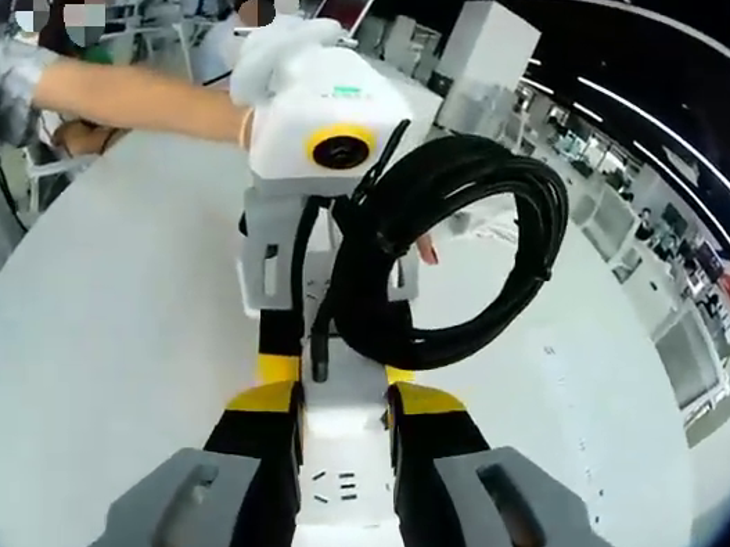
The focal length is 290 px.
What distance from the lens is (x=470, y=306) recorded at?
32.0cm

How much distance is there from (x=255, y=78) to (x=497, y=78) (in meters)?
4.24

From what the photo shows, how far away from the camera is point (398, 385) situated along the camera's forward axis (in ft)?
0.36

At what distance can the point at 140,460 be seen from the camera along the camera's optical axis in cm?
11.1

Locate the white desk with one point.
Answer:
(86, 344)

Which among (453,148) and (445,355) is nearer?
(453,148)

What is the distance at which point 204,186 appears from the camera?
0.29m

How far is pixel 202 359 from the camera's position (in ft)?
0.58

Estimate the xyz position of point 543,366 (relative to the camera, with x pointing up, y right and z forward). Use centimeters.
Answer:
(-11.8, 22.3, 30.1)

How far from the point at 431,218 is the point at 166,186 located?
318mm

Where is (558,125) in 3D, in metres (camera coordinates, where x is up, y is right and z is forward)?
(2.293, 3.167, 3.465)

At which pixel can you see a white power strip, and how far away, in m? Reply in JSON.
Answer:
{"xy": [346, 481], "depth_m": 0.132}

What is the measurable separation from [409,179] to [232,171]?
32.1 cm

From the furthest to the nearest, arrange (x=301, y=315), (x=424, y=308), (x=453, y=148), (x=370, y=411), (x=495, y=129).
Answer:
1. (x=495, y=129)
2. (x=424, y=308)
3. (x=301, y=315)
4. (x=370, y=411)
5. (x=453, y=148)

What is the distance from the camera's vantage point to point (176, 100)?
0.17m

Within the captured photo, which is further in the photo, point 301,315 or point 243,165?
point 243,165

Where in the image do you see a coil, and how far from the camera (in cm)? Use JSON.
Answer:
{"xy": [488, 254], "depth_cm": 40.4}

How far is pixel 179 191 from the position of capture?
0.893 ft

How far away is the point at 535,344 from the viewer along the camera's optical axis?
0.32 m

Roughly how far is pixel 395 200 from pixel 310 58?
0.239ft
